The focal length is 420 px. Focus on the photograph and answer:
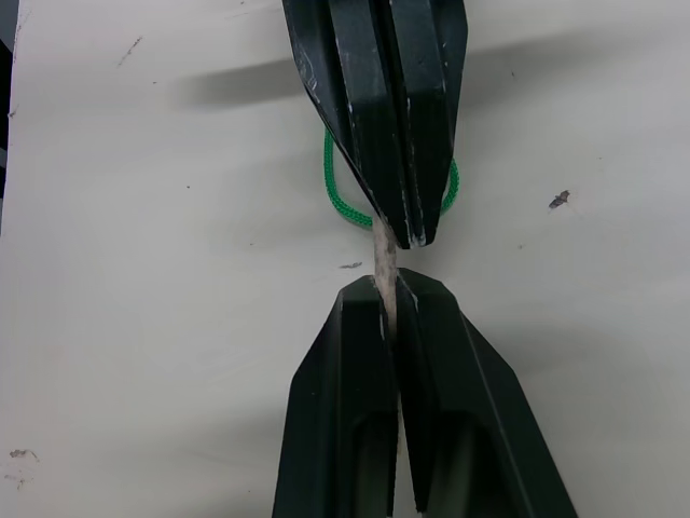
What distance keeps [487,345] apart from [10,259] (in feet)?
0.446

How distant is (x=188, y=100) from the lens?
143 millimetres

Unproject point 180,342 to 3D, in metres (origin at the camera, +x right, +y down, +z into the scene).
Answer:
(-0.044, 0.024, 0.113)

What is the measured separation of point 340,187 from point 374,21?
5.3 cm

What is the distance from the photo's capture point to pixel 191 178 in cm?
13.2

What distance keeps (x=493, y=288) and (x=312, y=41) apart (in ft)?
0.249

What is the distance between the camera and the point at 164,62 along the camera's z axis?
151 mm

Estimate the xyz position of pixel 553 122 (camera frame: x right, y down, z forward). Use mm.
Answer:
(65, -41, 130)

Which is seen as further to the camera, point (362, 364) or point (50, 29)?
point (50, 29)

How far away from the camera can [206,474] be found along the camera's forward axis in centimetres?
10.1

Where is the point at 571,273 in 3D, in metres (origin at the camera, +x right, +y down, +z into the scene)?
(0.061, 0.005, 0.113)

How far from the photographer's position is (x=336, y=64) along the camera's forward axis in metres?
0.077

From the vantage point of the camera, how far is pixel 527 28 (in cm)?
14.3

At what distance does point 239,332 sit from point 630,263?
0.107 m

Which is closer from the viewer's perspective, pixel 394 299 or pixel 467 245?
pixel 394 299

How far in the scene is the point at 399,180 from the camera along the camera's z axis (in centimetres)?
8.0

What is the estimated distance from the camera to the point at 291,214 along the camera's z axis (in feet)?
0.410

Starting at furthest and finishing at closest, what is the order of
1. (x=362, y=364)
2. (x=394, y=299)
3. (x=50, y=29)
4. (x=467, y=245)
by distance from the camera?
(x=50, y=29)
(x=467, y=245)
(x=394, y=299)
(x=362, y=364)

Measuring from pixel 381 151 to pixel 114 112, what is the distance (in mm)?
112

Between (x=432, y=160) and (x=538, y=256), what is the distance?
0.180 ft

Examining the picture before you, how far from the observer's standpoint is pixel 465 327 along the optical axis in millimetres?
72

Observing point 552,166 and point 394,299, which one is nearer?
point 394,299

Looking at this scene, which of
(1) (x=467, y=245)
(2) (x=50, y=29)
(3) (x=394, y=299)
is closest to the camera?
(3) (x=394, y=299)
